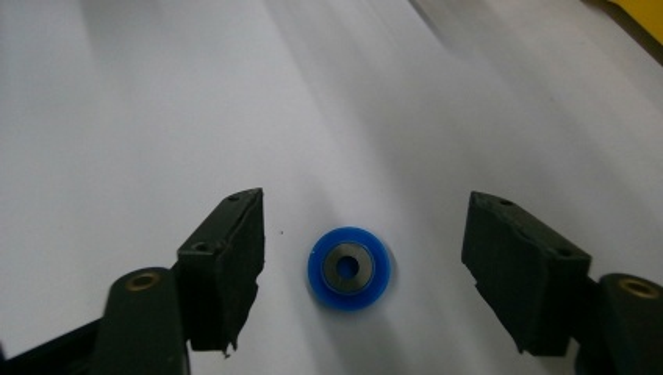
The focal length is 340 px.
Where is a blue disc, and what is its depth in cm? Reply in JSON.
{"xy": [349, 258], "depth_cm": 12.4}
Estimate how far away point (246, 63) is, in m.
0.17
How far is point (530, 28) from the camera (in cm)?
15.7
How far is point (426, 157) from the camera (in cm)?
14.1
